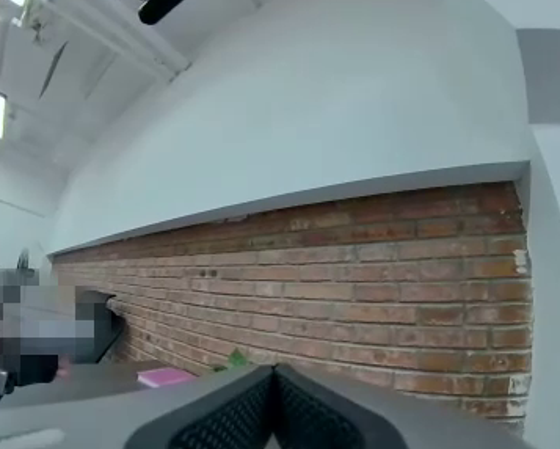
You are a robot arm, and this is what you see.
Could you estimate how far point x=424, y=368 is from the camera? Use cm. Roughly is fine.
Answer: 48
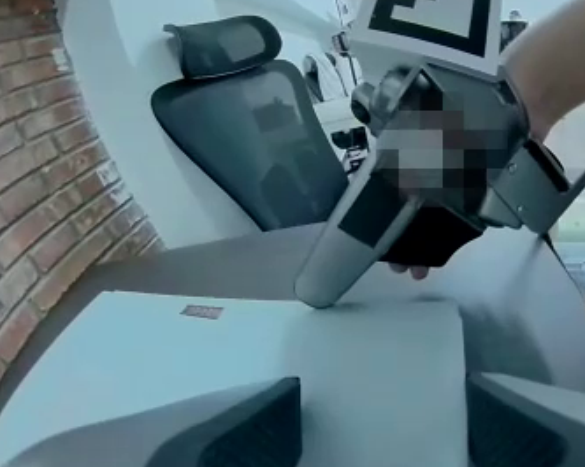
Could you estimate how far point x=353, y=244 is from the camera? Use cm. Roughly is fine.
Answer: 12
